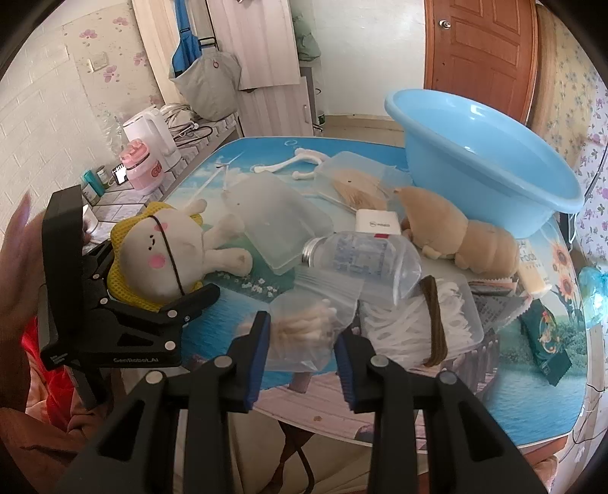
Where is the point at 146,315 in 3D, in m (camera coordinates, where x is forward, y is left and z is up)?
(0.129, 0.104, -0.040)

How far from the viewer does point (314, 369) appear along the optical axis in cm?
11.4

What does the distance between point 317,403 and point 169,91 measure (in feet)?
4.216

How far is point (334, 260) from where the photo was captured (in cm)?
13.7

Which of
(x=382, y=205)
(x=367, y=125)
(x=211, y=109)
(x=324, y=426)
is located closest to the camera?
(x=324, y=426)

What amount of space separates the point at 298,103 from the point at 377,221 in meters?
0.984

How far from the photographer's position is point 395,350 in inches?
4.69

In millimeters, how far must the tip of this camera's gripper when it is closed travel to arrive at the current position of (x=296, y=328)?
22

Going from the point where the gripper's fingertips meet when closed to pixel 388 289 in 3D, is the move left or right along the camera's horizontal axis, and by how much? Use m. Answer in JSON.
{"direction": "right", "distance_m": 0.045}

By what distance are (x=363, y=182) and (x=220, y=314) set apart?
168 millimetres

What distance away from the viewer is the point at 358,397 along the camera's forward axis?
0.064m

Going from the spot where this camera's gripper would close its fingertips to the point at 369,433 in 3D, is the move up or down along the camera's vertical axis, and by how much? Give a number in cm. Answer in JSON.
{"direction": "down", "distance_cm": 7.1}

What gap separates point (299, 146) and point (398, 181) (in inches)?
7.07

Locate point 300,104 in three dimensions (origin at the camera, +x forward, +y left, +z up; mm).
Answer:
(902, 2, 694)

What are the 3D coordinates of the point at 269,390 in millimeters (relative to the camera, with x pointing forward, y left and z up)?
(134, 20, -87)

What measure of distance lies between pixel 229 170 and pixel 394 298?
0.285 m

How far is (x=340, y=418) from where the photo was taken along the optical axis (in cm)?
11.8

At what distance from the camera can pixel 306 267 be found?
0.489 ft

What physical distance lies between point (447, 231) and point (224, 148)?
36.7 cm

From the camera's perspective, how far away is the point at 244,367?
75 mm

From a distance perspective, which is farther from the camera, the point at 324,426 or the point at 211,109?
the point at 211,109

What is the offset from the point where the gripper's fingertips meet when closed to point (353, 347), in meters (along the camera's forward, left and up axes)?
(-0.042, -0.020, 0.000)

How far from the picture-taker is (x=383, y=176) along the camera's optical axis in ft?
0.671

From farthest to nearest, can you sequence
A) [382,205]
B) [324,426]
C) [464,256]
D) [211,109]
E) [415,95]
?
[211,109] → [415,95] → [382,205] → [464,256] → [324,426]

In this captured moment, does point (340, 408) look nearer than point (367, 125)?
Yes

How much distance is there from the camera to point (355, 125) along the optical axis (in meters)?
1.423

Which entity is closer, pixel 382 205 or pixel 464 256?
pixel 464 256
